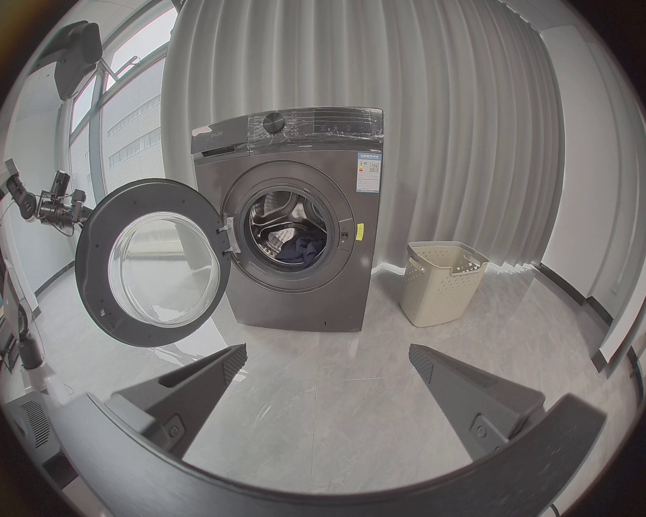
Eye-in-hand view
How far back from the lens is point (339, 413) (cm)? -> About 44.6 cm from the camera.
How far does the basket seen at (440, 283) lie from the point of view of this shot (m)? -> 0.623 m from the camera.
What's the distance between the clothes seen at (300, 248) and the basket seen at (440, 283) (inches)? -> The distance is about 22.9 in.
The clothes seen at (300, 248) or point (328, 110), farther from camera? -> The clothes seen at (300, 248) is more distant.
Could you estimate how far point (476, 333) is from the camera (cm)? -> Around 66.4 cm.
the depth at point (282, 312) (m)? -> I'd say 0.709 m.
